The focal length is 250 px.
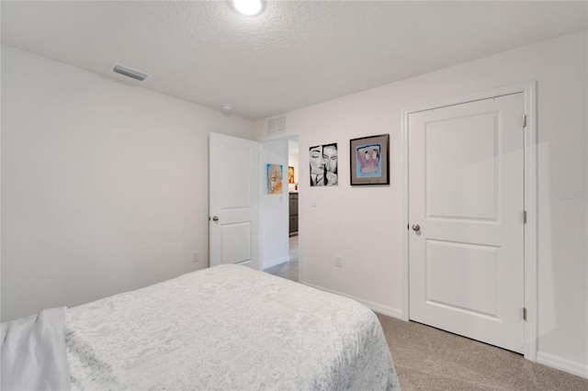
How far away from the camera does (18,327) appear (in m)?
1.05

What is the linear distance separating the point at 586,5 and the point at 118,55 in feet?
10.4

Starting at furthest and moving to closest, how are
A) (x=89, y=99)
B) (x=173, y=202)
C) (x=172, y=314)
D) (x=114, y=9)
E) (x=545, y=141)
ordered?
(x=173, y=202) → (x=89, y=99) → (x=545, y=141) → (x=114, y=9) → (x=172, y=314)

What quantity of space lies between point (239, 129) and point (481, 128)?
2.86 m

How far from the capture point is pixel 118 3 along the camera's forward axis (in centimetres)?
148

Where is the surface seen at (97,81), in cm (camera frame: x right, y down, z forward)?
(-181, -106, 231)

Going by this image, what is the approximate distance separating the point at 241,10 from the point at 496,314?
288 centimetres

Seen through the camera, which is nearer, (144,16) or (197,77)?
(144,16)

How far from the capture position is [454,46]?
1.89 meters

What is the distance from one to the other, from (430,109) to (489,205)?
0.97 meters

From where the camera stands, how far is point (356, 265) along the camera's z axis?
2807 mm

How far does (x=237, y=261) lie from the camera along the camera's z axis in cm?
341

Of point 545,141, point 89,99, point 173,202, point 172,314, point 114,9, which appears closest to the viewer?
point 172,314

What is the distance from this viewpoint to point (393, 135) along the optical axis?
99.8 inches

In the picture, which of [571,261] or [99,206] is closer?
[571,261]

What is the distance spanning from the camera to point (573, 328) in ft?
5.65

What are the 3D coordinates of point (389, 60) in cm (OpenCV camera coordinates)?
(80, -113, 209)

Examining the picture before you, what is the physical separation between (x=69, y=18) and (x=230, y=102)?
158 centimetres

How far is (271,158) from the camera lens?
4.20 metres

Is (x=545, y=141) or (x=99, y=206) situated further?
(x=99, y=206)

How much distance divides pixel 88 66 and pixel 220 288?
2.25 metres

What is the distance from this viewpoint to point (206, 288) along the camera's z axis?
157 cm

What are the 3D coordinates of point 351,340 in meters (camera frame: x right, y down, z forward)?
(0.25, 0.62, 1.07)
